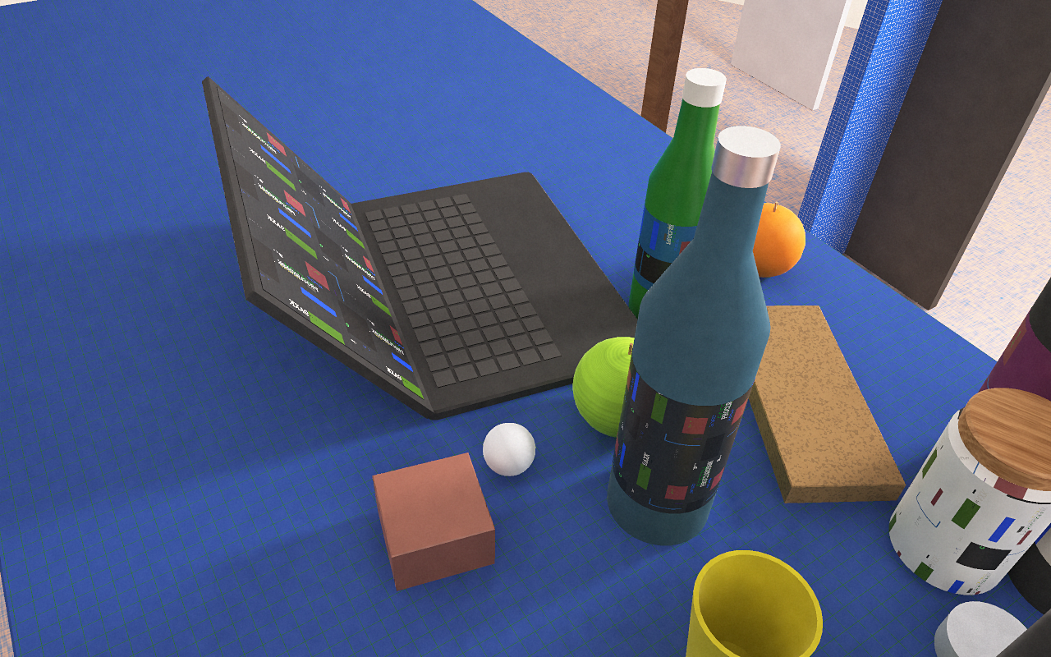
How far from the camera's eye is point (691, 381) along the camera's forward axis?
0.447m

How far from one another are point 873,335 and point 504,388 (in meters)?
0.352

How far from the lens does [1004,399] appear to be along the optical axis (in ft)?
1.618

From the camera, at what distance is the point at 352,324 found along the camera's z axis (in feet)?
1.968

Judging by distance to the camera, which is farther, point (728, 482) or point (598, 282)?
point (598, 282)

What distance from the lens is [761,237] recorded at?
2.436ft

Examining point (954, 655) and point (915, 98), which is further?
point (915, 98)

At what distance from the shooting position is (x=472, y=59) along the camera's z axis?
113.2 cm

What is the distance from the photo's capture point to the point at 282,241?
589mm

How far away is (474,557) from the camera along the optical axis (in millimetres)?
531

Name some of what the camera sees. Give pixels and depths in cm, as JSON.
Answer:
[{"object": "bottle", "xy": [678, 182], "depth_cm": 63.0}, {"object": "box", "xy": [818, 416], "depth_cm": 62.7}]

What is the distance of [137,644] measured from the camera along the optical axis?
1.631 ft

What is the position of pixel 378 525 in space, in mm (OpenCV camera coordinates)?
(-106, 141, 566)

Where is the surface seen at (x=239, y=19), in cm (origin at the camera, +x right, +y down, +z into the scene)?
(-43.8, -47.3, 120.8)

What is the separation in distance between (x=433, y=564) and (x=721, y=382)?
225 mm

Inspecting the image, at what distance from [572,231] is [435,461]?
344 millimetres

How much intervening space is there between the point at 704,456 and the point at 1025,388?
0.221 m

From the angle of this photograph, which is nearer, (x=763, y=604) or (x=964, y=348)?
(x=763, y=604)
